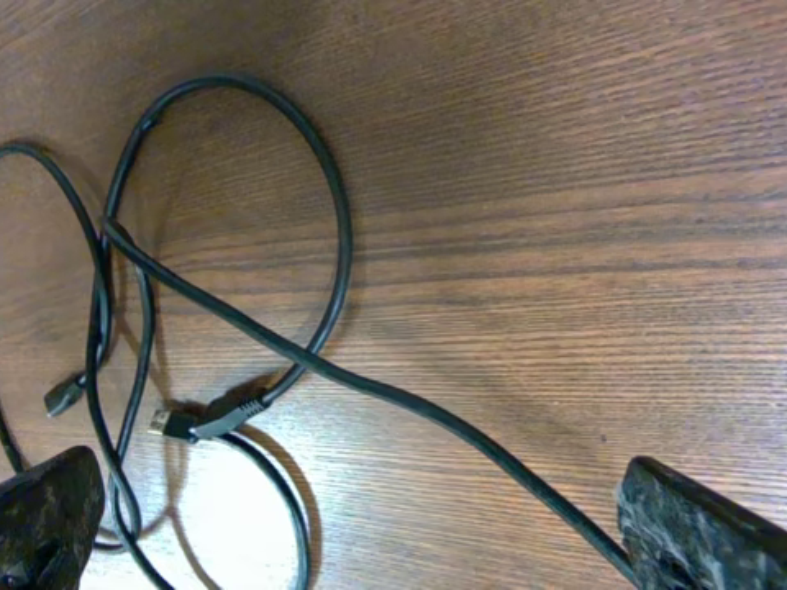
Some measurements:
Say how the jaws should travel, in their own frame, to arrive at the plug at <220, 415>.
left: 7.2 cm, down: 9.2 cm and forward: 14.0 cm
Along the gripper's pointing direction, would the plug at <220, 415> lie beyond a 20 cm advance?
no
